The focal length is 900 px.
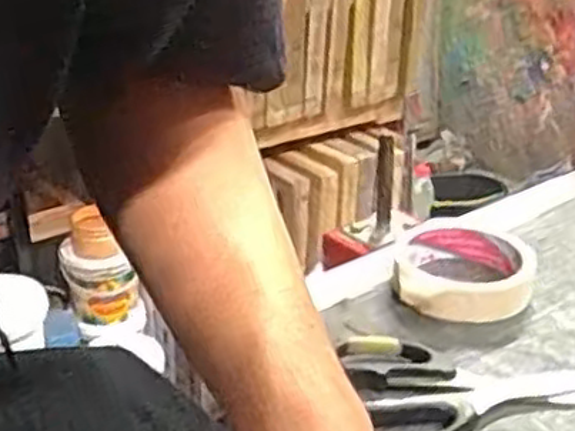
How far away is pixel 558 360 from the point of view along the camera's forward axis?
529 millimetres

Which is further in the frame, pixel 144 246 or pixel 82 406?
pixel 82 406

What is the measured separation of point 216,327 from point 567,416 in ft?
0.772

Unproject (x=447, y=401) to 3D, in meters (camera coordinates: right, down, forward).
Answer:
(0.084, 0.098, 0.477)

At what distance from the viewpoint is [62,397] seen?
459mm

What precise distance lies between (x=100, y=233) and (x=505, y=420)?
1047mm

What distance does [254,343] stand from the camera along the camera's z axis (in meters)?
0.314

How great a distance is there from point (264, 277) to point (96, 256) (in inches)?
45.00

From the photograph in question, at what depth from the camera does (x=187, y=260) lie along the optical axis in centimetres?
34.8

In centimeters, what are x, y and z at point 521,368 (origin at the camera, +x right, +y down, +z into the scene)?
(13.3, 8.7, 51.5)

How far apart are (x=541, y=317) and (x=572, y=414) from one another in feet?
0.322

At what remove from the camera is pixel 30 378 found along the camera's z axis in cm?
46.3

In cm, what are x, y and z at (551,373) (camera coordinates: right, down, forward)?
(14.9, 8.9, 51.2)

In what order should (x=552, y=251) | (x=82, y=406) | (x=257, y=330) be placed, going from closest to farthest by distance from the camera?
(x=257, y=330), (x=82, y=406), (x=552, y=251)

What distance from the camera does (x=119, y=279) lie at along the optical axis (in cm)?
145.7

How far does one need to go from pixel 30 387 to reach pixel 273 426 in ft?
0.682

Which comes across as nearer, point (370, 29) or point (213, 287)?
point (213, 287)

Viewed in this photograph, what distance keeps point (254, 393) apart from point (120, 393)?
0.184 metres

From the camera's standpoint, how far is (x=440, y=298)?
0.551 m

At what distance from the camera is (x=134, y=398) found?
1.532ft

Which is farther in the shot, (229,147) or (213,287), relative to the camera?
(229,147)

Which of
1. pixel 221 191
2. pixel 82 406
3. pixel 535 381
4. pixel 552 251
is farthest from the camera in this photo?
pixel 552 251

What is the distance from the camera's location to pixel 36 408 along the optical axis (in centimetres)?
44.9
